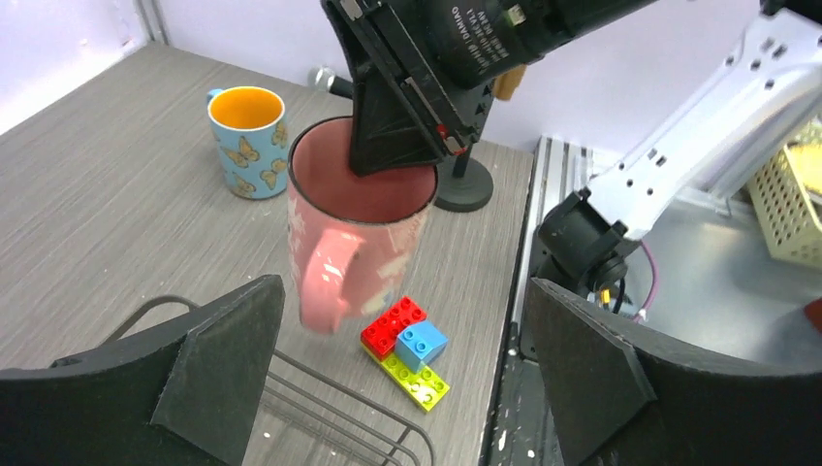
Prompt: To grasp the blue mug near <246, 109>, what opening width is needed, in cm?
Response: 7.8 centimeters

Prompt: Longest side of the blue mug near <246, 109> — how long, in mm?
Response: 135 millimeters

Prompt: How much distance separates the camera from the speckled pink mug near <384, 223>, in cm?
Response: 21.9 centimeters

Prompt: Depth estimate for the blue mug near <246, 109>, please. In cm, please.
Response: 52.1 centimeters

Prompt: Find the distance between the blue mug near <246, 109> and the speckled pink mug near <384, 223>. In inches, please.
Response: 15.3 inches

